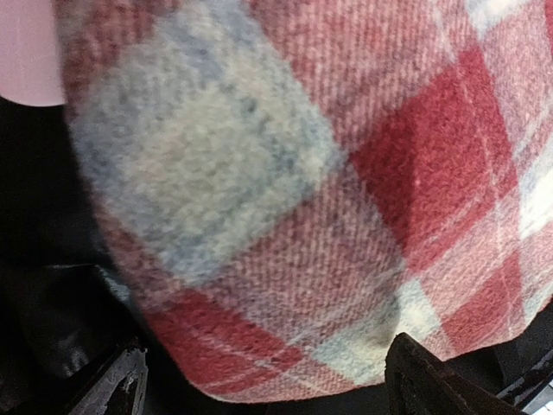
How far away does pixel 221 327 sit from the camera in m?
0.074

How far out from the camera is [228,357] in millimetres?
82

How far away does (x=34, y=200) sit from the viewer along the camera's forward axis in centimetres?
6.7

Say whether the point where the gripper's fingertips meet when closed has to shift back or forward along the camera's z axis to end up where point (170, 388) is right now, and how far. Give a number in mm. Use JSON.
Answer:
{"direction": "forward", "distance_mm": 20}

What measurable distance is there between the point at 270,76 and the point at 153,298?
5.7 centimetres

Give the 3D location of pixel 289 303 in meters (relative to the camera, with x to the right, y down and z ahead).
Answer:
(0.005, 0.026, 0.074)

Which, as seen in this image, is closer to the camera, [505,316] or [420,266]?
[420,266]

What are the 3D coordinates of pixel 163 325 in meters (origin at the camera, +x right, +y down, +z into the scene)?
(-0.029, 0.033, 0.073)

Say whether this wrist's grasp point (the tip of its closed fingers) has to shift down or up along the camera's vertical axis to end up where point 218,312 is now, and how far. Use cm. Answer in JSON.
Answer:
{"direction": "up", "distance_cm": 2.5}

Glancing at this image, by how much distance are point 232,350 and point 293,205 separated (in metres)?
0.050

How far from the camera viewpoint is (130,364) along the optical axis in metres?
0.081

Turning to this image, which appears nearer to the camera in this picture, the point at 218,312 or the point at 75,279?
the point at 218,312

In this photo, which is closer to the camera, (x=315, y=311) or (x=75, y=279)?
(x=315, y=311)

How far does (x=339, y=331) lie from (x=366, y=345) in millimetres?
17

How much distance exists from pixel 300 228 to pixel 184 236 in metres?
0.025

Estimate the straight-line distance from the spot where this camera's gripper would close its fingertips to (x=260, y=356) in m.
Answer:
0.012

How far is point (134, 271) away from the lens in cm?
6.1

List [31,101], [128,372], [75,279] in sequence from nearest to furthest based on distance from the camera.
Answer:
1. [31,101]
2. [128,372]
3. [75,279]

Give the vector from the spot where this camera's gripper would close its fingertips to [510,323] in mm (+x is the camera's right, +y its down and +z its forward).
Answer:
(132, 13, 22)

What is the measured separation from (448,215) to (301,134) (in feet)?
0.168

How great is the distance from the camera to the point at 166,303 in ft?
0.221

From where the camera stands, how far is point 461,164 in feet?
0.218

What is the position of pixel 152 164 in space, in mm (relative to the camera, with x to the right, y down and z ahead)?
(-21, -7, 51)

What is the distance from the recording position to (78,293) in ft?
0.325

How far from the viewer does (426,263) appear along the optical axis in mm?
80

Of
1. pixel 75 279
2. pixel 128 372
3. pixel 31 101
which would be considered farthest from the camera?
pixel 75 279

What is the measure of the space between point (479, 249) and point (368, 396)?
97mm
